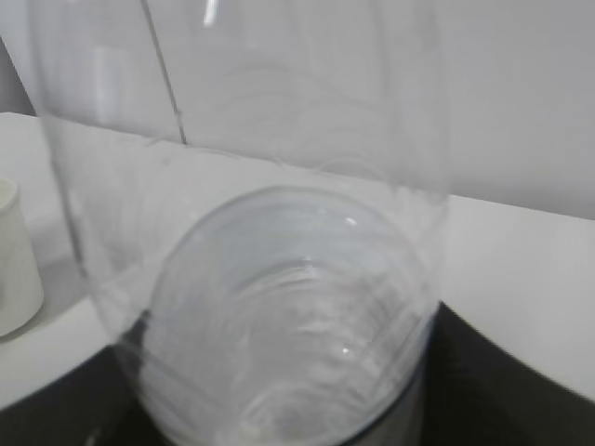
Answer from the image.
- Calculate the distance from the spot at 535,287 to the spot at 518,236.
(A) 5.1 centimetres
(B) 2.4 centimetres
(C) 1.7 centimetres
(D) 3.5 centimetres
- A
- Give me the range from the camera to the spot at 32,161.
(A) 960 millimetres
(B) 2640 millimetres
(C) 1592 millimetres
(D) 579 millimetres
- D
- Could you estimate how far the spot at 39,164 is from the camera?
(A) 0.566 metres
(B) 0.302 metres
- A
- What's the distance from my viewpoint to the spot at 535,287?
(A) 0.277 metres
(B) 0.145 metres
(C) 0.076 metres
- A
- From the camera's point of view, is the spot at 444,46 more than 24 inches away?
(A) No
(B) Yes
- A
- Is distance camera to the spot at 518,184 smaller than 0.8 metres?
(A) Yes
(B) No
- A
